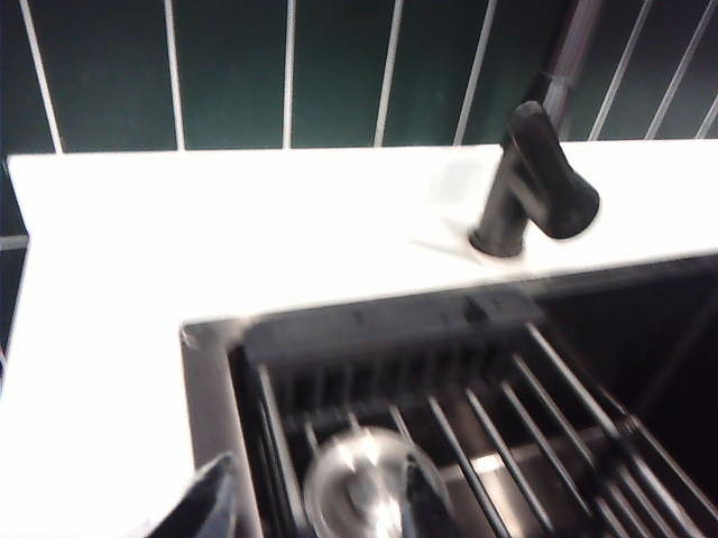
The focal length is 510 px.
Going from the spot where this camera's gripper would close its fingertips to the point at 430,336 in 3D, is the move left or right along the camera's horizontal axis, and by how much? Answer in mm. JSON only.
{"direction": "right", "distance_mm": 50}

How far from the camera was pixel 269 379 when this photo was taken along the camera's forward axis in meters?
0.30

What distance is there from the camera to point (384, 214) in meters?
0.45

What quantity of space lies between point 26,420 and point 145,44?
0.754 ft

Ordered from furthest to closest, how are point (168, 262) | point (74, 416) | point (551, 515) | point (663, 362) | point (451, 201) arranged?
point (663, 362)
point (451, 201)
point (168, 262)
point (551, 515)
point (74, 416)

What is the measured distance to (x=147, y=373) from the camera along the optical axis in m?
0.28

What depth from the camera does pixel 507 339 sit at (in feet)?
1.19

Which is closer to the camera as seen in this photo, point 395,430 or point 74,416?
point 74,416

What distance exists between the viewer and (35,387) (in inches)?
10.33

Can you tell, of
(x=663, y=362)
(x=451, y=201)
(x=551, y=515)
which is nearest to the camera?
(x=551, y=515)

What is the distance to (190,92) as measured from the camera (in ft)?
1.15

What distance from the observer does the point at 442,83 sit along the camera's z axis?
412 mm

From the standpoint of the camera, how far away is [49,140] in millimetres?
336

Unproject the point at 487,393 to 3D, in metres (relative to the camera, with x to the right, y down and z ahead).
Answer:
(0.091, 0.095, 0.392)

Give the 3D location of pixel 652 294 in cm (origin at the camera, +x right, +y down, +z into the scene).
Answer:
(24.3, 2.1, 43.9)

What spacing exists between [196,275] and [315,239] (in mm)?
98

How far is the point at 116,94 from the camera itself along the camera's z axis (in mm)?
334

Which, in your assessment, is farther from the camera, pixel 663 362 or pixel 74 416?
pixel 663 362

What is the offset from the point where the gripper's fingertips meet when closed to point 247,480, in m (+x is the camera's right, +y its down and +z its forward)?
(-0.047, 0.059, 0.140)

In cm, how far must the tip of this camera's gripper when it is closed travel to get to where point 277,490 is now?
17.2

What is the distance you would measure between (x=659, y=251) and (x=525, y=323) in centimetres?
19.9

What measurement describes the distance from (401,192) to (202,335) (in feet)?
0.73

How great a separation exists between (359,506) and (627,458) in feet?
0.51

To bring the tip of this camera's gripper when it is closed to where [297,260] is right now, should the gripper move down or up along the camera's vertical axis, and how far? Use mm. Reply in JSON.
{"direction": "up", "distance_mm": 45}

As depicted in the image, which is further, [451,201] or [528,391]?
[451,201]

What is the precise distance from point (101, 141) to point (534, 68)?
343mm

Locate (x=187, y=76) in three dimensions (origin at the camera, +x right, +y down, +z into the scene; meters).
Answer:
(-0.121, -0.130, 0.343)
